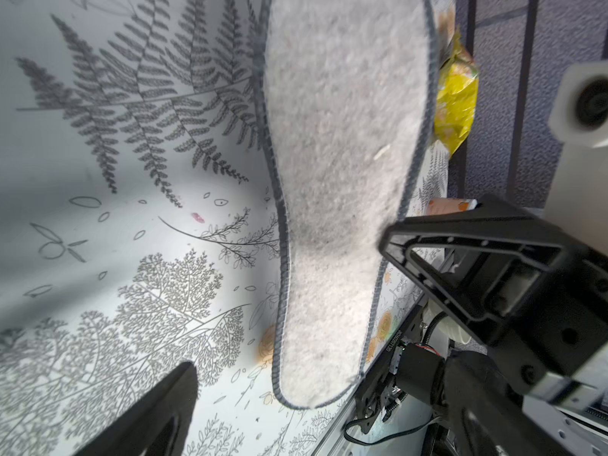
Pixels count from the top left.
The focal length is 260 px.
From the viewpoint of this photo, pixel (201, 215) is 147 mm away.
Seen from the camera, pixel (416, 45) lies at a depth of 96 mm.
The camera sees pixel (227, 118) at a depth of 149 mm.
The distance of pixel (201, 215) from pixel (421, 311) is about 421 mm.
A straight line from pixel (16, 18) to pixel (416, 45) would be 141 mm long.
